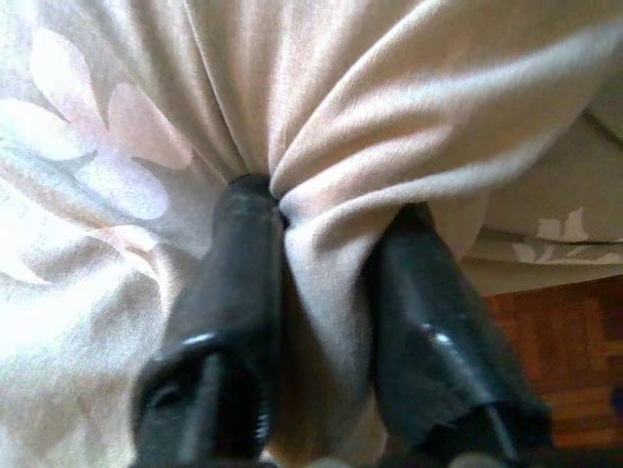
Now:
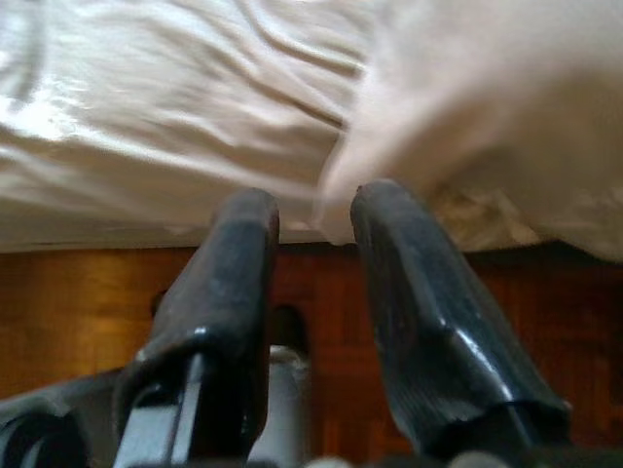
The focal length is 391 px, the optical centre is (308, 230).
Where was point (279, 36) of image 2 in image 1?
out of view
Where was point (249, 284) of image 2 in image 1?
on the gripper
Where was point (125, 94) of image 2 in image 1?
out of view
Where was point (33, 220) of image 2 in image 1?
out of view
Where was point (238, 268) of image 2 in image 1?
on the gripper
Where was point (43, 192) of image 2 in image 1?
out of view
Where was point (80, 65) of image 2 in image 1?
out of view
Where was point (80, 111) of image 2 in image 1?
out of view
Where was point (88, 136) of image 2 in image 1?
out of view
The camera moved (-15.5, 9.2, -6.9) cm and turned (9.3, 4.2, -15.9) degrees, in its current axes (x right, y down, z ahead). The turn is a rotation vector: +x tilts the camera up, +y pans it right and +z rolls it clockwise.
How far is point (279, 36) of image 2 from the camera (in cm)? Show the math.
In image 1: out of view, so can't triangulate
Depth by eye ≈ 24.0 cm
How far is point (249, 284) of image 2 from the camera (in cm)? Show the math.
In image 1: it moves with the camera, so can't triangulate
Depth by eye ≈ 6.1 cm
